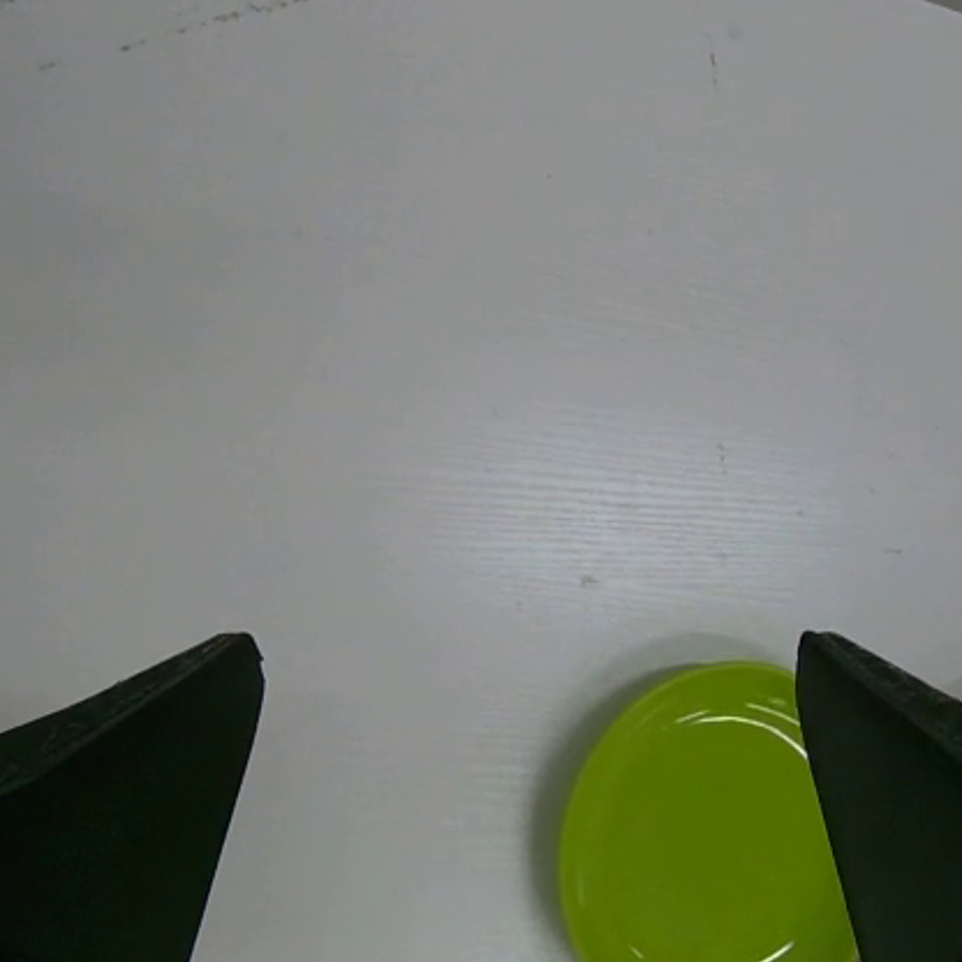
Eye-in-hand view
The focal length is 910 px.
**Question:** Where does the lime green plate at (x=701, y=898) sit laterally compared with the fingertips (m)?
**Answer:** My estimate is 0.065 meters right.

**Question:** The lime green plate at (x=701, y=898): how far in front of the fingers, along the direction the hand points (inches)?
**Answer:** About 1.6 inches.

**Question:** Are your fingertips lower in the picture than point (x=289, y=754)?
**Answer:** No.

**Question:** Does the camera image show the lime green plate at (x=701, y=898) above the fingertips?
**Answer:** No.

